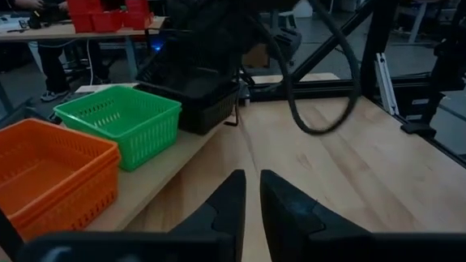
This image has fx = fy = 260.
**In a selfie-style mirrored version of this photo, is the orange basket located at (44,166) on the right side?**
yes

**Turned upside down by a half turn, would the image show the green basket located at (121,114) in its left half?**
no

